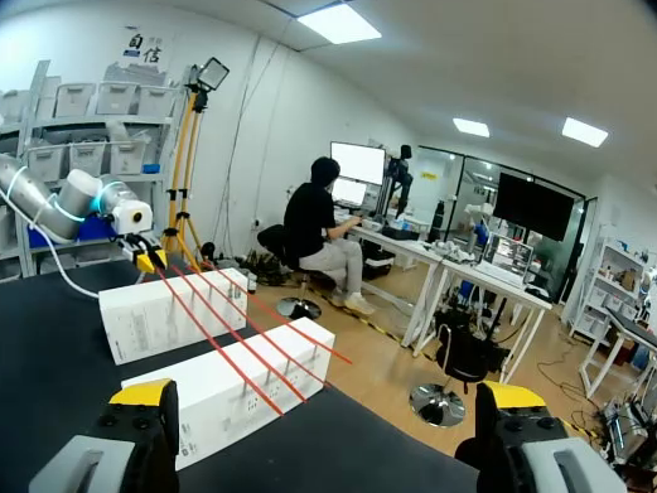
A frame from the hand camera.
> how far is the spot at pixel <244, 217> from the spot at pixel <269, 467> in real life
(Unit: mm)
2869 mm
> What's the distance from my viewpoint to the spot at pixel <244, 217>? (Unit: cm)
289.4 cm
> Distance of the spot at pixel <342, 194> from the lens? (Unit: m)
2.682 m
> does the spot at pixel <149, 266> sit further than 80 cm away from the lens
no
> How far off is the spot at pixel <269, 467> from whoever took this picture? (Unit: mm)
229 mm
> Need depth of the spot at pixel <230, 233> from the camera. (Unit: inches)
110.6 in
